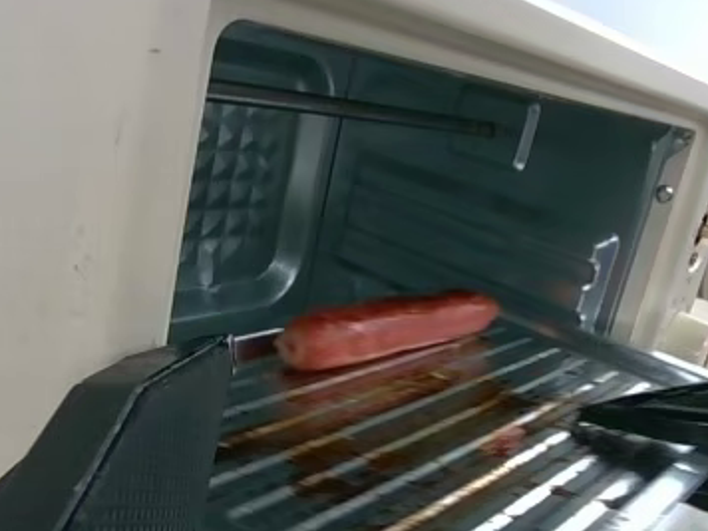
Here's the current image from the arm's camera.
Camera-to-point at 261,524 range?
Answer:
17.5 centimetres
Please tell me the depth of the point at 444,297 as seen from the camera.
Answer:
34.1 centimetres
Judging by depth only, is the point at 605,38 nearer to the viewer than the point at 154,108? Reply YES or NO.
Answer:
NO
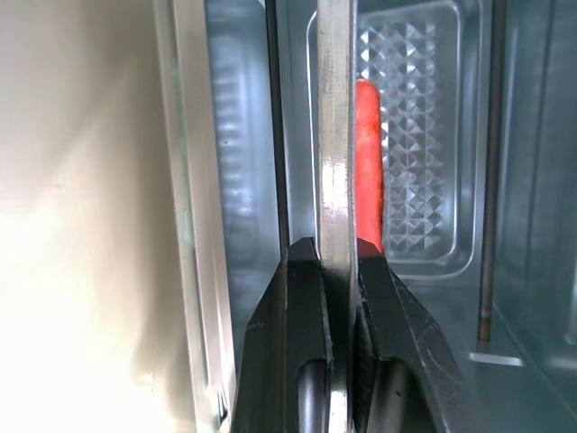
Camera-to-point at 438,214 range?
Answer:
26.1 centimetres
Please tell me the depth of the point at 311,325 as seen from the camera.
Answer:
6.1 centimetres
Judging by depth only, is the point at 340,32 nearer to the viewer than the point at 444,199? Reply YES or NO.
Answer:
YES
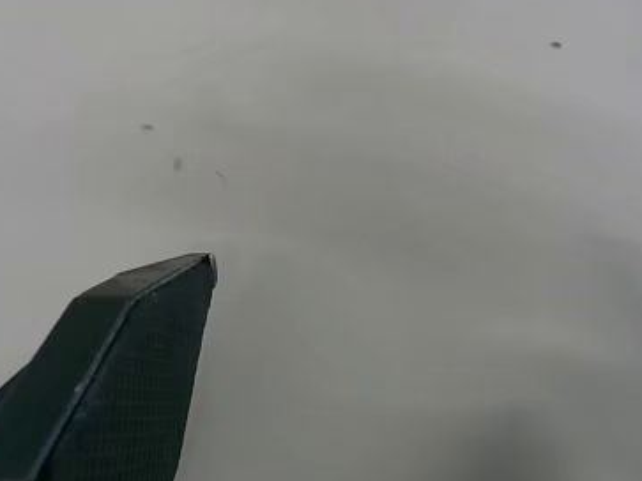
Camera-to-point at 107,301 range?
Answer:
7.7 centimetres
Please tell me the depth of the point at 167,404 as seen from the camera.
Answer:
8.3 centimetres
